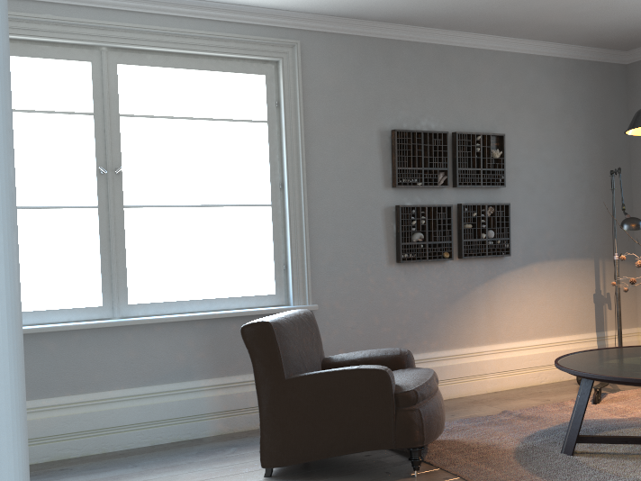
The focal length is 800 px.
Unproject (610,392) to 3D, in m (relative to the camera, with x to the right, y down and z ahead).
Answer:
(2.14, 1.12, 5.77)

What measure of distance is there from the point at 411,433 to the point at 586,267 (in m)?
3.36

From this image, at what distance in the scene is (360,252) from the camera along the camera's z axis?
18.4 feet

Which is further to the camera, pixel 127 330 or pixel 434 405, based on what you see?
pixel 127 330

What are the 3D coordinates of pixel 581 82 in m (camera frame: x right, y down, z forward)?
(2.19, -1.33, 6.62)

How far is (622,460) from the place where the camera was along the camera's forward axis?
389cm

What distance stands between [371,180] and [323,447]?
2.31 metres

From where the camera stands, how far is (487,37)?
611 centimetres

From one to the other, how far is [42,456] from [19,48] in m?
2.34

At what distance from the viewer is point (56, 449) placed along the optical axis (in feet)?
15.2

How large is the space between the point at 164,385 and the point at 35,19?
2278mm

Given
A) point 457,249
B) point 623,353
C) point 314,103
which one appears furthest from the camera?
point 457,249

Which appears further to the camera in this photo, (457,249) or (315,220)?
(457,249)

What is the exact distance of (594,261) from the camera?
662 cm

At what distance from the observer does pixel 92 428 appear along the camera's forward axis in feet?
15.5

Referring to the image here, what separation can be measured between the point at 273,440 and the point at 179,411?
1.18 m

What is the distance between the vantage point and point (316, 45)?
5.53m

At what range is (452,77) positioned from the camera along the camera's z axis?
6029mm

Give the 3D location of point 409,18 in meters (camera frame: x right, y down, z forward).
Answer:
(0.62, -1.56, 5.61)

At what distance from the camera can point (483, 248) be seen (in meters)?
6.03

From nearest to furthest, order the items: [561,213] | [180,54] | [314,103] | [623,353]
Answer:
[623,353], [180,54], [314,103], [561,213]

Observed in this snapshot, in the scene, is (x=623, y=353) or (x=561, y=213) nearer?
(x=623, y=353)

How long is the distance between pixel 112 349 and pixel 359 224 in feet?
6.14
